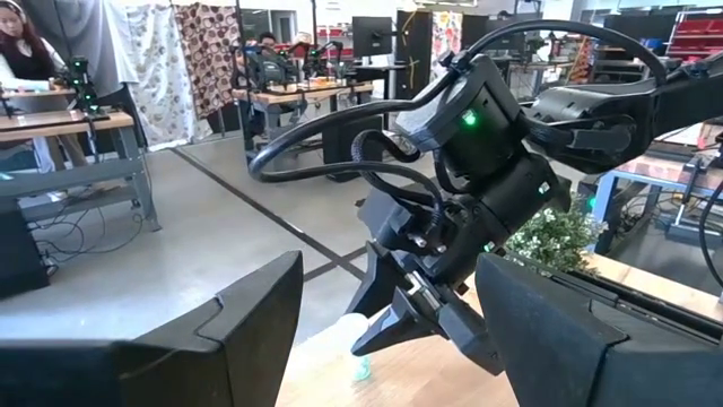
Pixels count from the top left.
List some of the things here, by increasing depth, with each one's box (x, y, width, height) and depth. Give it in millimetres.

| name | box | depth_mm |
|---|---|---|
| translucent plastic bottle | [333, 313, 38, 68] | 315 |
| metal workbench | [0, 112, 162, 119] | 2576 |
| metal workbench | [235, 84, 138, 87] | 3648 |
| black computer monitor | [352, 17, 42, 41] | 4216 |
| red storage bin | [676, 19, 38, 16] | 4356 |
| white floral curtain | [127, 3, 84, 147] | 4658 |
| patterned brown curtain | [175, 3, 63, 116] | 4831 |

